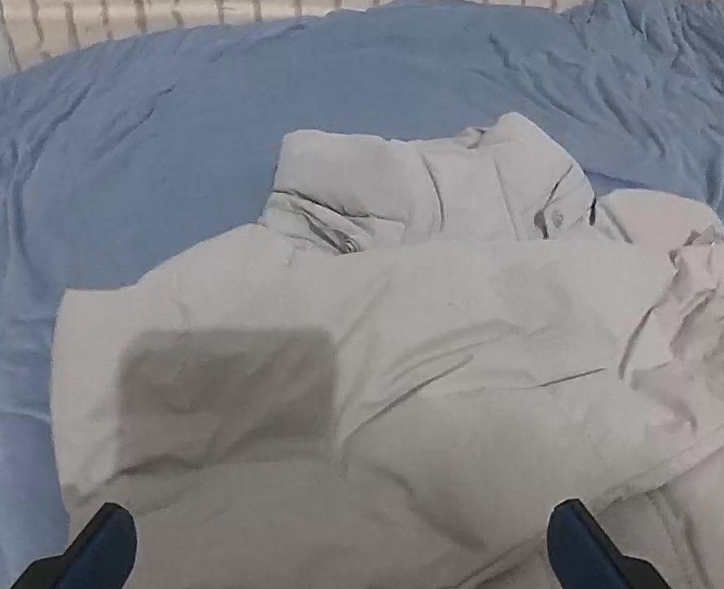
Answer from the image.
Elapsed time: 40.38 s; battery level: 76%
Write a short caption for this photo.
Pale garment spread on blue fabric

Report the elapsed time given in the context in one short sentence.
The elapsed time is 40.38 s.

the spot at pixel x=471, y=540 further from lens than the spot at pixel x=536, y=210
No.

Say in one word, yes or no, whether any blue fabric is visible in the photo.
Yes

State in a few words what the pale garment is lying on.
A blue cloth

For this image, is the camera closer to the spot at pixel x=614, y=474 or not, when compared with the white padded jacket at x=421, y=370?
Yes.

